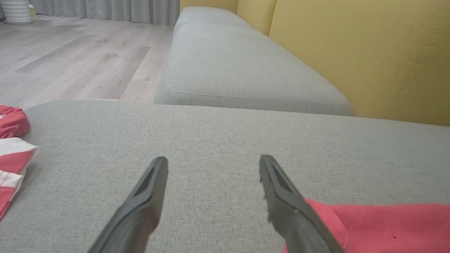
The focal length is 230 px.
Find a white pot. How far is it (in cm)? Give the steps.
Location: (15, 4)
Edges: (1, 7), (29, 2)
Size in the image = sqrt((29 - 1)**2 + (7 - 2)**2) = 28 px
Physical size ~ 29.4 cm
Distance from the camera = focal length * physical size / size in the image = 230 * 29.4 / 28 = 241.5 cm
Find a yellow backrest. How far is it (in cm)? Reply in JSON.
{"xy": [384, 33], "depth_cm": 61.8}
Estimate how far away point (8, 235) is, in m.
0.194
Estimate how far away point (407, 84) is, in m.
0.575
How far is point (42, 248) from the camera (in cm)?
18.8
